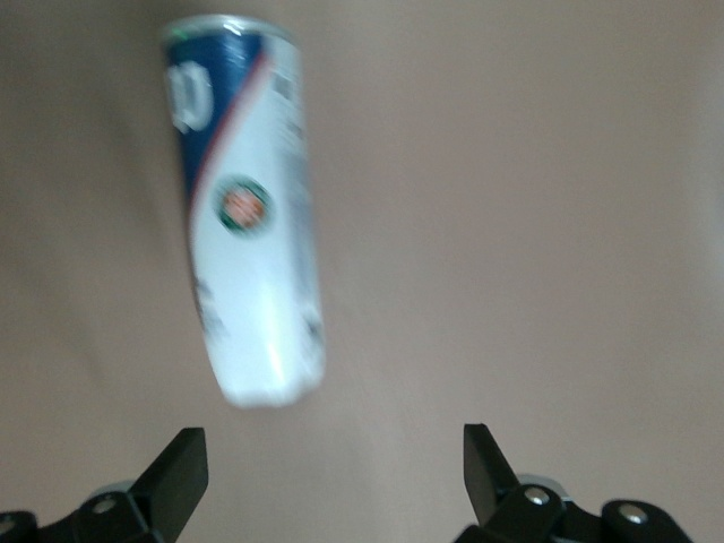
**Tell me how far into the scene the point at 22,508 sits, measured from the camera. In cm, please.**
Roughly 30.4 centimetres.

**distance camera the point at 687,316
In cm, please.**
I'd say 40.3 centimetres.

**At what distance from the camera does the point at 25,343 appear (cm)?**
About 28.9 centimetres.

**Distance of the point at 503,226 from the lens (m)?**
Approximately 0.349 metres.

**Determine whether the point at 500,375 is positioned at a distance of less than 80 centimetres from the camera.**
yes

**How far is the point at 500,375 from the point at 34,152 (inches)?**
The distance is about 14.7 inches.

